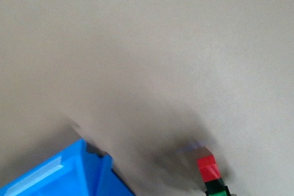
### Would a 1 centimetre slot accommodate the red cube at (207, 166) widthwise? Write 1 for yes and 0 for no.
0

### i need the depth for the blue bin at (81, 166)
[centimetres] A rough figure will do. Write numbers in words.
forty centimetres

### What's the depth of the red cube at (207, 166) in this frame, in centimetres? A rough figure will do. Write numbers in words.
forty-seven centimetres

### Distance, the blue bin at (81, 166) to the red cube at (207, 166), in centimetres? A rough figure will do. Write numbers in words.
twenty-two centimetres

